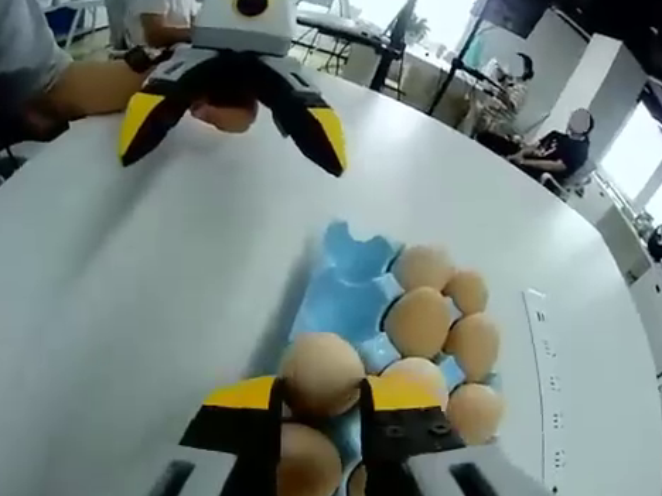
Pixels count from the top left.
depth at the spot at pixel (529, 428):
18.2 centimeters
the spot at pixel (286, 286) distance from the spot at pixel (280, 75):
14.8 centimeters
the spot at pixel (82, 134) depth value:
23.0 centimeters
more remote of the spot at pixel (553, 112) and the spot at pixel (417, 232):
The spot at pixel (553, 112)
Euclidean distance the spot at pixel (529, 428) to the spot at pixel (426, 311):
17.1 centimeters
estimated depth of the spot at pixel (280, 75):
17.8 centimeters
